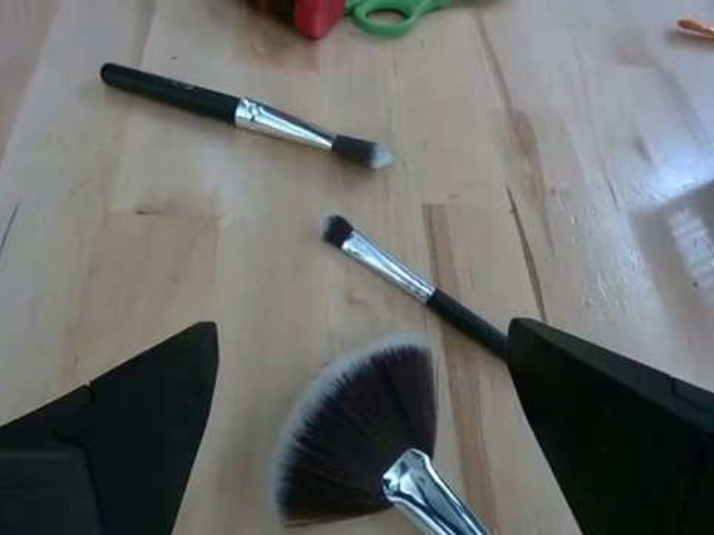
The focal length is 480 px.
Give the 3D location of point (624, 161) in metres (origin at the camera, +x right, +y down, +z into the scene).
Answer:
(0.138, -0.055, 0.257)

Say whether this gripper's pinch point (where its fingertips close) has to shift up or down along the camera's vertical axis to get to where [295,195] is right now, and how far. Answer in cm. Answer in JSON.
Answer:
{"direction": "up", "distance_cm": 4.9}

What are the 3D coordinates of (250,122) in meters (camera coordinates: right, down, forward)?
(-0.048, -0.065, 0.215)

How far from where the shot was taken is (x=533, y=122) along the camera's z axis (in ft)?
0.848

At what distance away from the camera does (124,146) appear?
203mm

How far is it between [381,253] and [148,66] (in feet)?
0.482

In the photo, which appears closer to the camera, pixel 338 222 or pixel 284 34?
pixel 338 222

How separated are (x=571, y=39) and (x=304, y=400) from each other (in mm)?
273

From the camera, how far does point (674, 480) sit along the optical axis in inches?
2.62

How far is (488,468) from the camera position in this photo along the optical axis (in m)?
0.169

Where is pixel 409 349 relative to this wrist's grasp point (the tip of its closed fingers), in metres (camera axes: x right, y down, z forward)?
(0.014, 0.011, 0.060)

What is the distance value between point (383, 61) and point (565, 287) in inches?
5.84

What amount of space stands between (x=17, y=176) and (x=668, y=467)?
0.736 ft

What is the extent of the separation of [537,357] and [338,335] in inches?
3.73

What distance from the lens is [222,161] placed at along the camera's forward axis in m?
0.209

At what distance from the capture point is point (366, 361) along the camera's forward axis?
0.164 meters

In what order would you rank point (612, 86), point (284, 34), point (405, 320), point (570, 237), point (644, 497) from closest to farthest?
point (644, 497), point (405, 320), point (570, 237), point (284, 34), point (612, 86)

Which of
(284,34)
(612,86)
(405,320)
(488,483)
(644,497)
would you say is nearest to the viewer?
(644,497)

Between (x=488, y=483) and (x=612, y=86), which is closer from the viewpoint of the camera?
(x=488, y=483)

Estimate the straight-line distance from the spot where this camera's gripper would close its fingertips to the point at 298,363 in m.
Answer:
0.071

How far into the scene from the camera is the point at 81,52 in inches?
8.81

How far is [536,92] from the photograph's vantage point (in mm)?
271

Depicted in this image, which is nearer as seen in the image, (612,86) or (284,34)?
(284,34)

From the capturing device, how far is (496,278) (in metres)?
0.208

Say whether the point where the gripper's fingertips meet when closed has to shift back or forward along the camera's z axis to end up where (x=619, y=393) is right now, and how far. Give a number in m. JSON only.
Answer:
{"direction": "back", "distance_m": 0.034}

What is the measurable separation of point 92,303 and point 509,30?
273 millimetres

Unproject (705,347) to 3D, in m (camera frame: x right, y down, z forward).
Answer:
(0.146, 0.033, 0.211)
